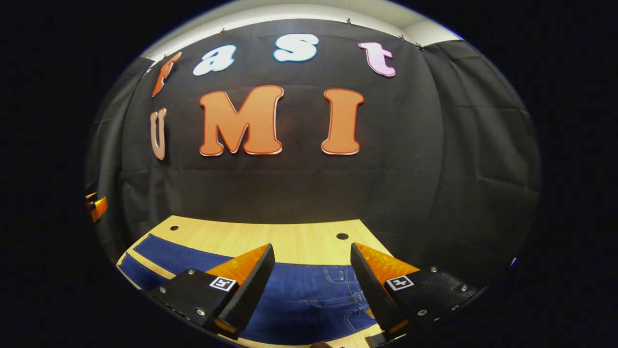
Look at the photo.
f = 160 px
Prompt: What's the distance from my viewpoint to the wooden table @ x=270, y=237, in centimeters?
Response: 60.4 centimeters

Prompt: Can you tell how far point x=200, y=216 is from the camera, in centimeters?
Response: 60.8 centimeters

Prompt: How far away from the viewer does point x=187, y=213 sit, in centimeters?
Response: 58.6 centimeters

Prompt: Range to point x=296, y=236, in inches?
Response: 24.4 inches

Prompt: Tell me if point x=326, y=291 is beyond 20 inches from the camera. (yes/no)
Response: no

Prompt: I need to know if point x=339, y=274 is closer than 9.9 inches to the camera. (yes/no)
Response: no

